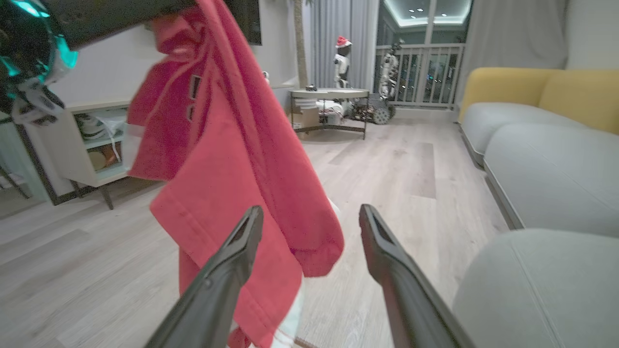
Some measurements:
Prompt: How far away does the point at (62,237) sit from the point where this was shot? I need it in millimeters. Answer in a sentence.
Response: Relative to the camera, the point at (62,237) sits at a depth of 1055 millimeters.

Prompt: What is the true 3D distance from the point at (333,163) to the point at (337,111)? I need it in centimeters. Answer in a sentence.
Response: Going straight from the point at (333,163) to the point at (337,111) covers 162.1 centimeters.

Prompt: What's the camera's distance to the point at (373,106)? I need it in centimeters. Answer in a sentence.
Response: Measured from the camera, the point at (373,106) is 331.8 centimeters away.

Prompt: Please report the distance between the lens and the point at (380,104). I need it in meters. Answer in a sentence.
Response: Seen from the camera, the point at (380,104) lies at a depth of 3.282 meters.

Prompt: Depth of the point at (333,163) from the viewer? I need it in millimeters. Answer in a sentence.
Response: The range from the camera to the point at (333,163) is 1834 millimeters.

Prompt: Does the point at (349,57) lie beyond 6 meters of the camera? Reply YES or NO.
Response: NO.

